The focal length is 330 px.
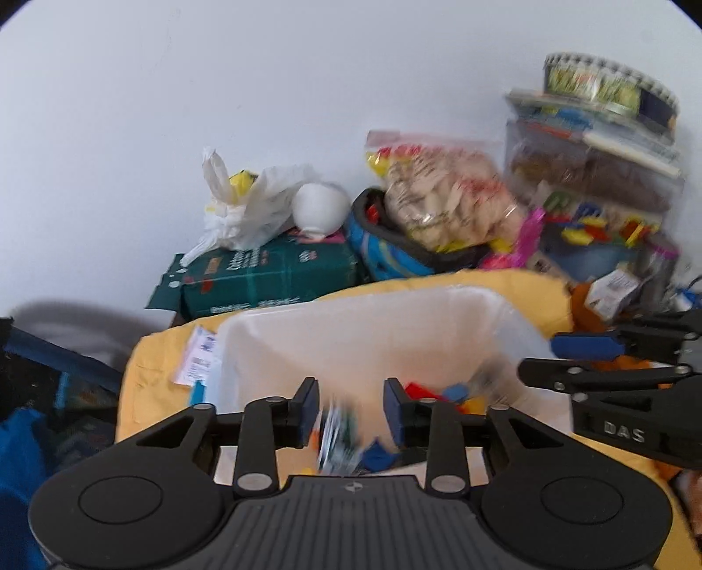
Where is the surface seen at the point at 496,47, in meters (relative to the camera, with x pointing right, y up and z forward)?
(0.282, 0.510, 0.430)

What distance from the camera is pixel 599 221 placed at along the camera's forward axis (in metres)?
0.420

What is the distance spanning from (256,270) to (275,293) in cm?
4.2

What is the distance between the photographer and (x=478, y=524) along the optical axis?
0.047 m

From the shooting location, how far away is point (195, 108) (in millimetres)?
439

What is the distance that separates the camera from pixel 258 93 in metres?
0.449

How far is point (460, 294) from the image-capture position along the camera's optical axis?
317 millimetres

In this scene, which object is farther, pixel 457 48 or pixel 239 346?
pixel 457 48

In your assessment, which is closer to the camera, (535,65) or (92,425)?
(535,65)

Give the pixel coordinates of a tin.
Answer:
(610,88)

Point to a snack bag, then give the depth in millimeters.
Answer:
(448, 197), 456 millimeters

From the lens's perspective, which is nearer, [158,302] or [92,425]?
[158,302]

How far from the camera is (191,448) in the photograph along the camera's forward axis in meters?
0.068

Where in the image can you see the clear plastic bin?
(351, 303)

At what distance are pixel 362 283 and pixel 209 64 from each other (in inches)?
18.11

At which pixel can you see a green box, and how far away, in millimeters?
(272, 276), 451 millimeters

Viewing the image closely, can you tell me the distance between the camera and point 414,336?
0.335 meters

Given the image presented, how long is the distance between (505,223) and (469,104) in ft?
0.862

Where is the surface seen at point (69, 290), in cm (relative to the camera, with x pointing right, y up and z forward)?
(-68.8, 5.1, 57.8)

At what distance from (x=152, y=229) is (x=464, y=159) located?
604 millimetres

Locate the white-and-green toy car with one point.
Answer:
(336, 434)

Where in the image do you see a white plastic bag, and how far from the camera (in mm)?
(246, 206), 421 mm

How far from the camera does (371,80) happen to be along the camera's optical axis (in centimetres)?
46.6
